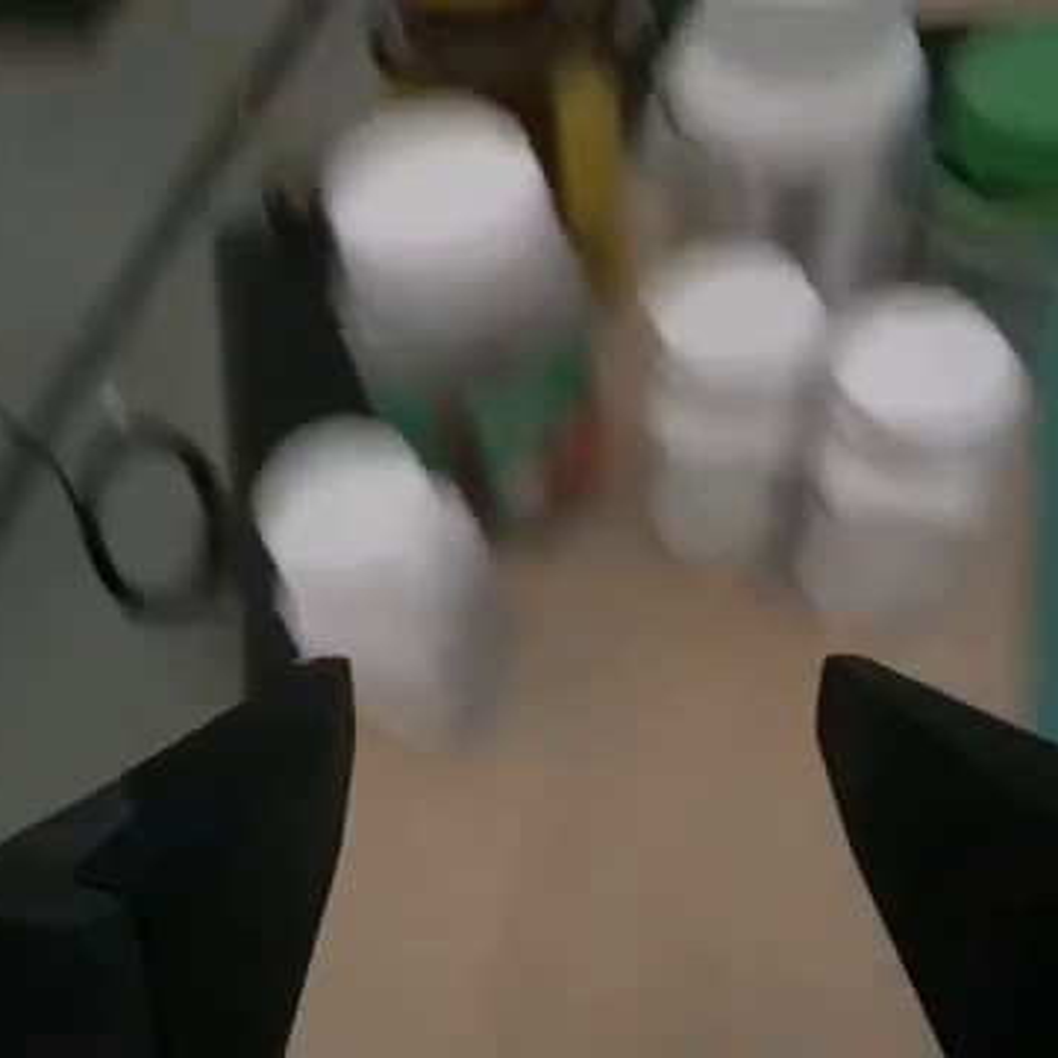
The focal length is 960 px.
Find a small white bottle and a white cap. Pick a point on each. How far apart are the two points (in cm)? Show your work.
Small white bottle: pixel (368, 527), depth ≈ 20.4 cm
White cap: pixel (736, 307), depth ≈ 22.1 cm
Gap across the image ≈ 9.7 cm
Depth gap = 22.1 − 20.4 = 1.7 cm
Distance = √(gap across the image² + depth gap²) = √(9.7² + 1.7²) = 9.8 cm
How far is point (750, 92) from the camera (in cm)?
24.1
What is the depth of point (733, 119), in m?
0.244
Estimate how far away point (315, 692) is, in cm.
9.5
